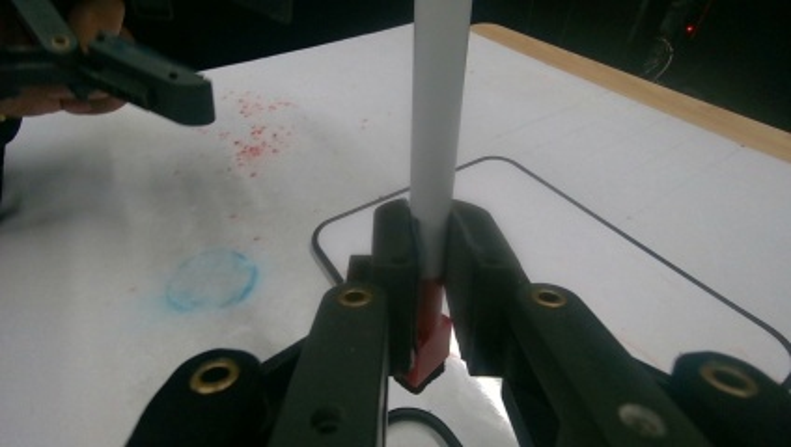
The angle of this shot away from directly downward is 47°.
